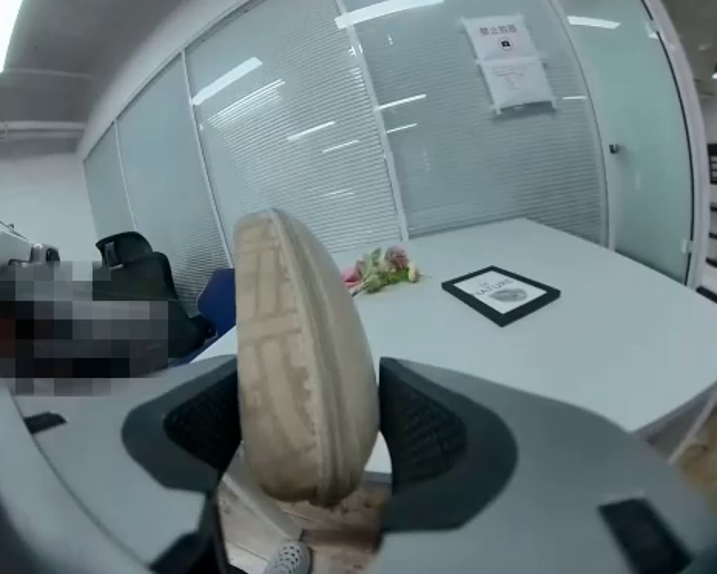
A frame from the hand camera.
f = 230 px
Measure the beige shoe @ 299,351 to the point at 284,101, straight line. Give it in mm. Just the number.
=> 1330
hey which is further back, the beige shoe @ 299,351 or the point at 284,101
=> point at 284,101
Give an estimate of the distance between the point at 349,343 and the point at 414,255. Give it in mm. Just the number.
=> 793
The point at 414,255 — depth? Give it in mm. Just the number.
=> 844
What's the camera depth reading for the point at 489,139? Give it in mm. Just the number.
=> 869
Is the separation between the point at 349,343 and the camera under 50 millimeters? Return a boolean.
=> false
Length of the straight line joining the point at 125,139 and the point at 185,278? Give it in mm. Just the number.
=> 1427
